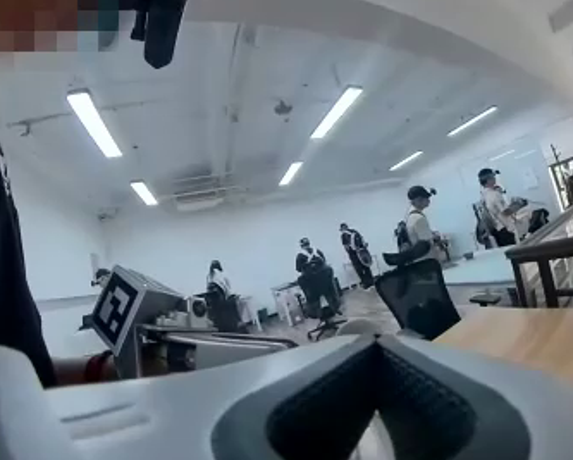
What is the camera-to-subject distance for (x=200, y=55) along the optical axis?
2.457 meters

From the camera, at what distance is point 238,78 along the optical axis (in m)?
2.844

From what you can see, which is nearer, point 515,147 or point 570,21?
point 570,21

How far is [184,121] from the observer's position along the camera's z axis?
3.579m

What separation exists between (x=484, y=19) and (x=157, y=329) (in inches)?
86.42

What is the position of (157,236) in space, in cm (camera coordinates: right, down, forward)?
(-268.6, 16.7, 551.6)

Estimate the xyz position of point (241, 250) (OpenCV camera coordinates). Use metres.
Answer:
(-0.965, 0.443, 5.818)

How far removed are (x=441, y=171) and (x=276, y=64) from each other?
14.822 feet

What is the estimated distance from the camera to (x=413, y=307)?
60.89 inches

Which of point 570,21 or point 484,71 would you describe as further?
point 570,21

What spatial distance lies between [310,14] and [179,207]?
520.9 centimetres

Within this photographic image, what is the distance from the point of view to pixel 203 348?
216 mm

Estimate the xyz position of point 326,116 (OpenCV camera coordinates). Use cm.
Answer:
(42.1, -136.3, 293.2)

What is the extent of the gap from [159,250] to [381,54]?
535.1cm

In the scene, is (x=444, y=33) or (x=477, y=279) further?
(x=477, y=279)

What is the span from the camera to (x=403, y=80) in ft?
11.109

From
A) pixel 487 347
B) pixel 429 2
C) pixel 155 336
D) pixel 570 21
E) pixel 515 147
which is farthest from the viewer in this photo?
pixel 515 147

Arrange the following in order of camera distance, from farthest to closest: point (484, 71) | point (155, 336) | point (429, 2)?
point (484, 71), point (429, 2), point (155, 336)

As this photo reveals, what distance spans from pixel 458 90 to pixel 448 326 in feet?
14.796

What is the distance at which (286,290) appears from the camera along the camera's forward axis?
16.924 feet

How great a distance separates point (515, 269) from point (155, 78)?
11.762ft

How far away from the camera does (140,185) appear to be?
3897 mm

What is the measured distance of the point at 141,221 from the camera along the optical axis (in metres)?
5.485
